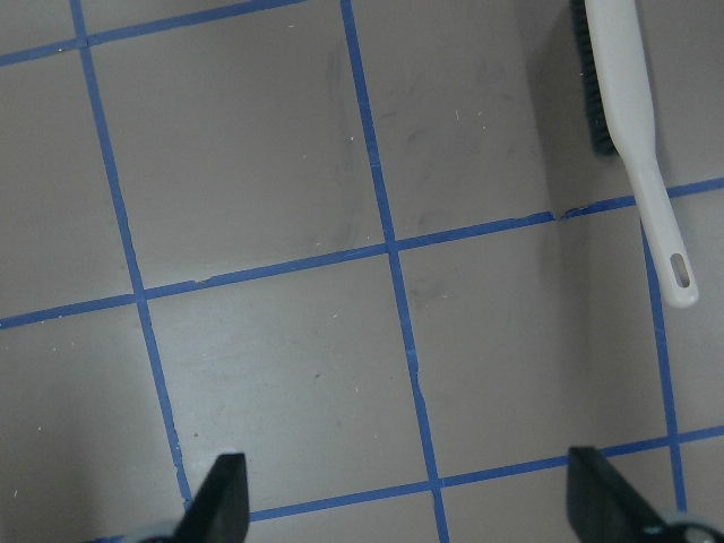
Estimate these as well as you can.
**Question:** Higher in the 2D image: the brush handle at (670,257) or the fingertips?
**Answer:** the brush handle at (670,257)

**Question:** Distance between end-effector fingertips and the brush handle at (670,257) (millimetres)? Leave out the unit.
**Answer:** 350

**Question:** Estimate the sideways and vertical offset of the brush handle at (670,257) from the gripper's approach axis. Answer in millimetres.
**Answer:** 228 right / 44 up

